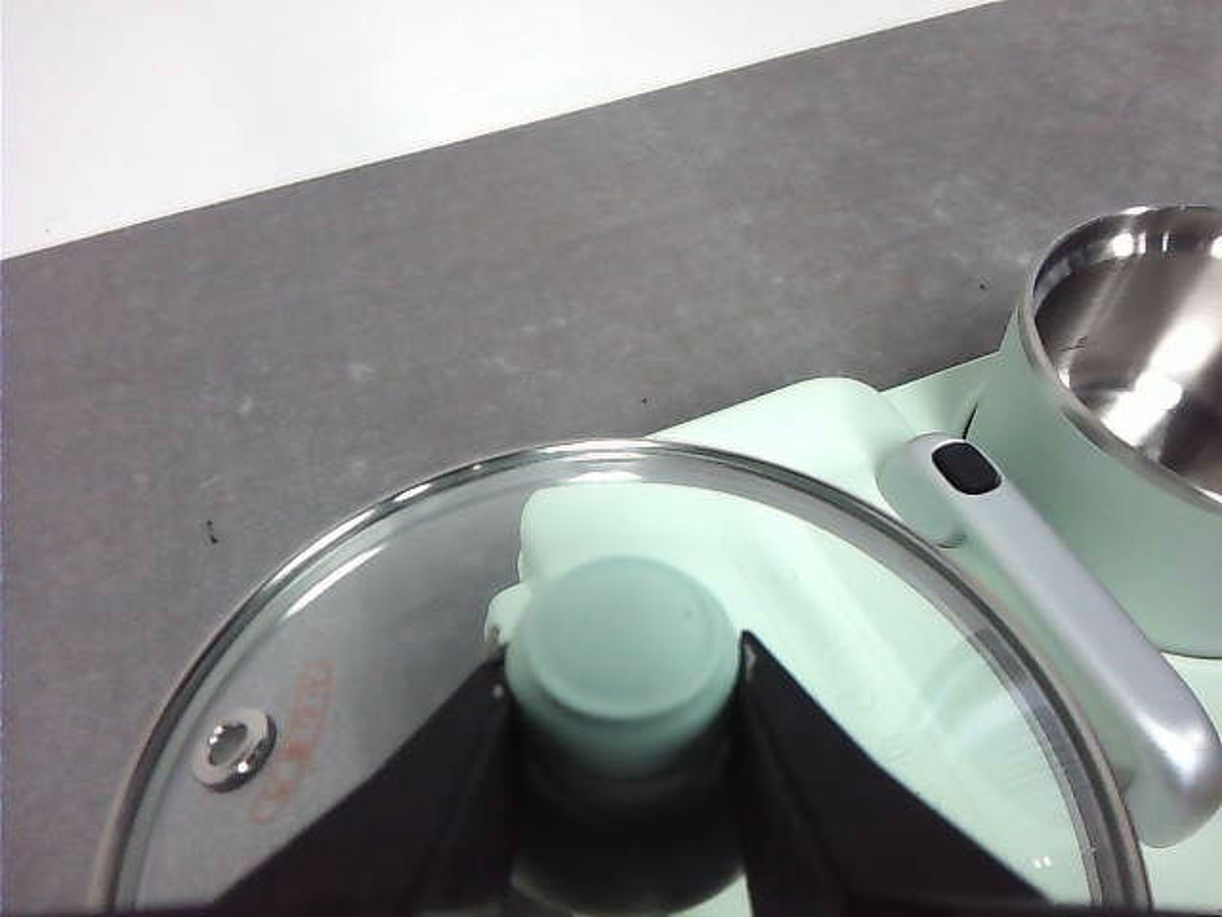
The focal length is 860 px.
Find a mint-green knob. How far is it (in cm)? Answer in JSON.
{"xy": [621, 658], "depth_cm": 9.9}
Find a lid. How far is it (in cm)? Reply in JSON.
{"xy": [333, 663], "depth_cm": 15.4}
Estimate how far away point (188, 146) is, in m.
0.573
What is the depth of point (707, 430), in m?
0.356
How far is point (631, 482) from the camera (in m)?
0.183
